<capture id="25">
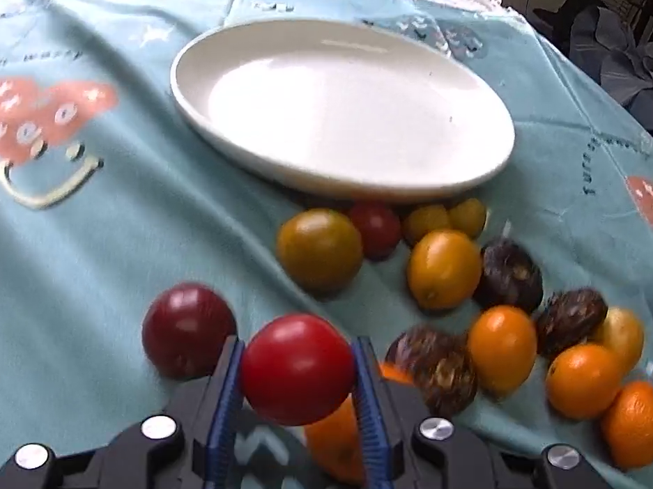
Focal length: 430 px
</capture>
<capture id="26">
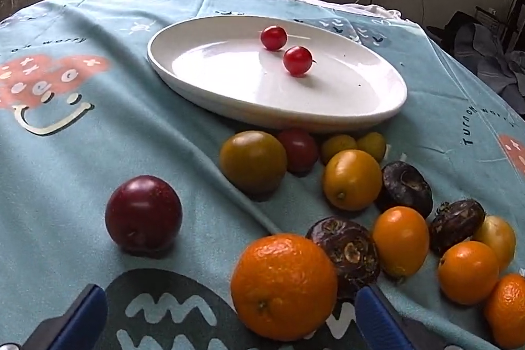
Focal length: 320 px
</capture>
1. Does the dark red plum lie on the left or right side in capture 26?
left
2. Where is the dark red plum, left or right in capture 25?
left
